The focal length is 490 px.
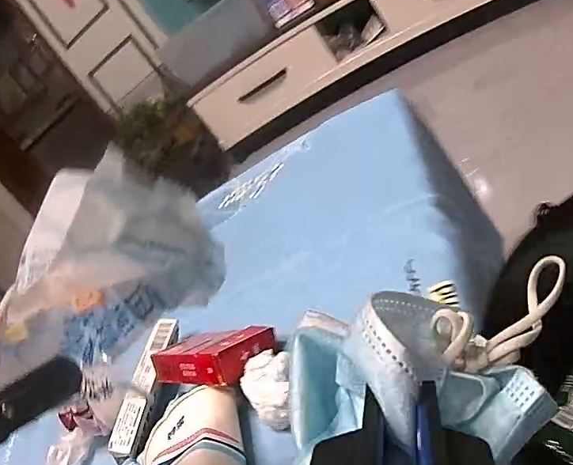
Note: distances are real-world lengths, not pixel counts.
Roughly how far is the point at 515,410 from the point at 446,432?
0.130ft

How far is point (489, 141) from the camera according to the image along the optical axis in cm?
111.9

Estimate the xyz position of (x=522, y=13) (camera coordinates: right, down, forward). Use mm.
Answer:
(853, -877, 1585)

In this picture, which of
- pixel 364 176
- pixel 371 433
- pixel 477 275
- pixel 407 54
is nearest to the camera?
pixel 371 433

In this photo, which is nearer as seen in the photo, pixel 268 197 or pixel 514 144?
pixel 268 197

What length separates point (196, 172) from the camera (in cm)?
189.4

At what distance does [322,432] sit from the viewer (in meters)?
0.121

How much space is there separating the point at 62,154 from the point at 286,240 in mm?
3341

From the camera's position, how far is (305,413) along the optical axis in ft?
0.409

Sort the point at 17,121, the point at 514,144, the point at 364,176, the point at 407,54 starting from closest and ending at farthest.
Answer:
the point at 364,176
the point at 514,144
the point at 407,54
the point at 17,121

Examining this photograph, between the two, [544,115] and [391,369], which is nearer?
[391,369]

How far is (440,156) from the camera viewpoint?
1.615ft

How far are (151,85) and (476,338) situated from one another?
7.656 ft

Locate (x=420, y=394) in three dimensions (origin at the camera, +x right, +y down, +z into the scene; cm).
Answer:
(3.0, 3.7, 10.5)

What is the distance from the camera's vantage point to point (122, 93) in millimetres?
2265

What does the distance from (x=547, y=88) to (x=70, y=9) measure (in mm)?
2070

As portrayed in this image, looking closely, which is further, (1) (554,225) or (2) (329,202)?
(2) (329,202)

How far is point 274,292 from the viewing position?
407 millimetres

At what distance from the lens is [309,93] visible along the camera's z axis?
189.9 centimetres

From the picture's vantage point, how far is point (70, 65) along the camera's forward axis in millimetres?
2177

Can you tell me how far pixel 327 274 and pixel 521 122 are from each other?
3.123ft

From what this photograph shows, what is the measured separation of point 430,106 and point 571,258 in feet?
4.246

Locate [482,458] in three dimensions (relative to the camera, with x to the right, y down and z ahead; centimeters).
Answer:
(3.6, 4.4, 8.1)
